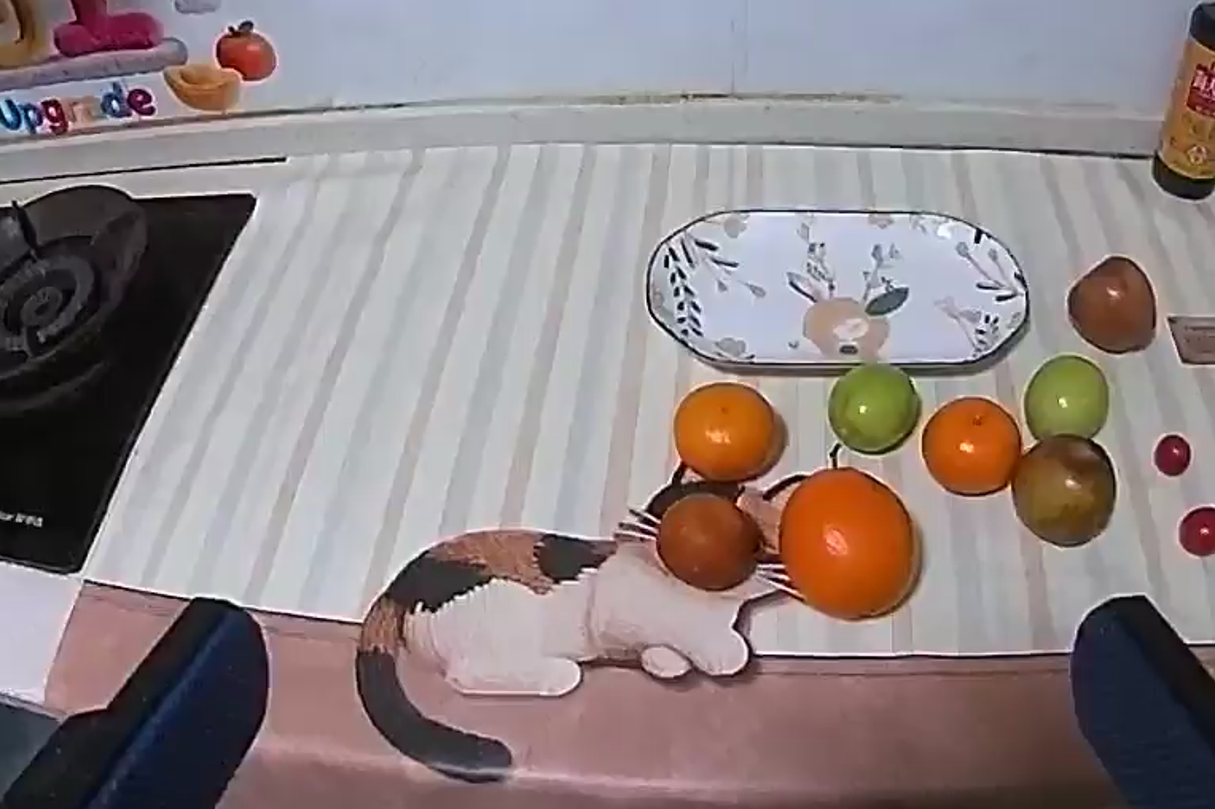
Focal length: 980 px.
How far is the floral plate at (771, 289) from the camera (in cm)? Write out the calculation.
Real size ≈ 27.5 cm
Edges: (647, 289), (1026, 289)
Size in pixels = 1026 - 647 = 379 px
Distance from the camera = focal length · real size / size in pixels = 980 · 27.5 / 379 = 71.1 cm
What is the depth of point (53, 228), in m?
0.776
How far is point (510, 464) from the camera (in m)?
0.621
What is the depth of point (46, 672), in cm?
51.1
